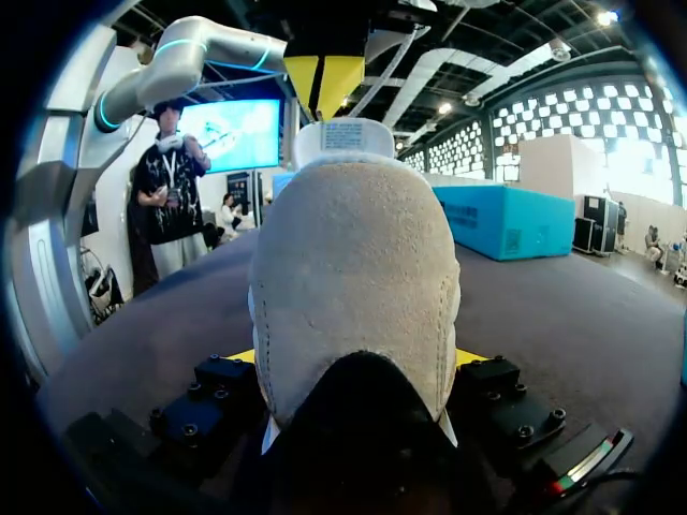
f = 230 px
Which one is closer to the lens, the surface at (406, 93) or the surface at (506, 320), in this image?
surface at (506, 320)
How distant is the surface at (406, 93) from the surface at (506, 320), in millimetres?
6653
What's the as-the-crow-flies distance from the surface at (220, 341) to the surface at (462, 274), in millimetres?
322
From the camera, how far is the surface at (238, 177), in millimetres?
4024
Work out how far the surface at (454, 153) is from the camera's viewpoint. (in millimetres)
6244
